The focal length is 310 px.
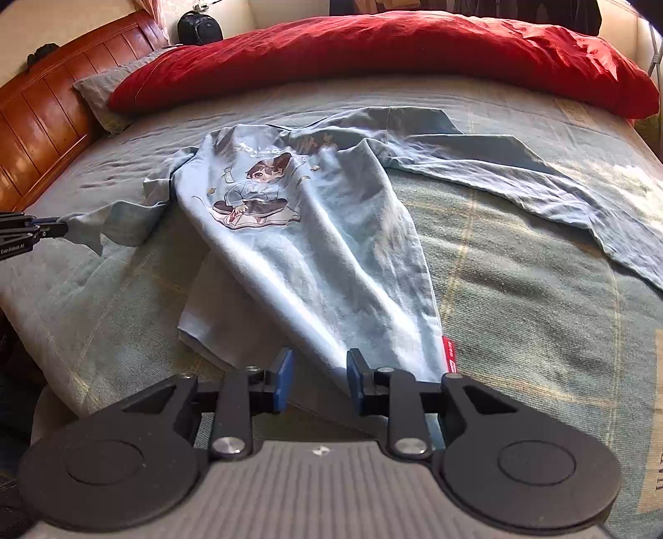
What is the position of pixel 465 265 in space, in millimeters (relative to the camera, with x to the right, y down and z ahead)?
(115, -15, 227)

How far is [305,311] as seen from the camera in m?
0.210

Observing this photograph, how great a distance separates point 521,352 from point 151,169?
0.652 m

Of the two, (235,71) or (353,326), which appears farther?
(235,71)

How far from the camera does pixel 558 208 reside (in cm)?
24.0

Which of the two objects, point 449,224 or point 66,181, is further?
point 66,181

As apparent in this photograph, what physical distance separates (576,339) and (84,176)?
110.6cm

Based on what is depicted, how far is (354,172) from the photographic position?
30.8 cm

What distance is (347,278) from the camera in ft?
0.751

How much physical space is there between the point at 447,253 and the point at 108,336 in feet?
1.107

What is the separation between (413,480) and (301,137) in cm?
43.1

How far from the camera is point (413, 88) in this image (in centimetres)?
50.5

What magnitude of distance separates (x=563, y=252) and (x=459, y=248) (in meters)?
0.106

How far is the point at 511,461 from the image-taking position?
1.79 inches

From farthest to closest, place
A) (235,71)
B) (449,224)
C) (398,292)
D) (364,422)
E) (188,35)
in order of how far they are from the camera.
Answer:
(188,35) > (235,71) > (449,224) > (398,292) > (364,422)

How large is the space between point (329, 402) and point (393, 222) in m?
0.157

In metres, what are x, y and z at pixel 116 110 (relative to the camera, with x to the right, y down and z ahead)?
(-0.863, -0.734, 0.929)

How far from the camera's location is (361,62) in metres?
0.572

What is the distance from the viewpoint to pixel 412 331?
197 millimetres

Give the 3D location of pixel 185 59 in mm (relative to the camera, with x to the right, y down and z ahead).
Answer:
(-495, -820, 816)

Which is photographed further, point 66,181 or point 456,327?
point 66,181

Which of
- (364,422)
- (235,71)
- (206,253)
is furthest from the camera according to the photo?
(235,71)

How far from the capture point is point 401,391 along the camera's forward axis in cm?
8.4
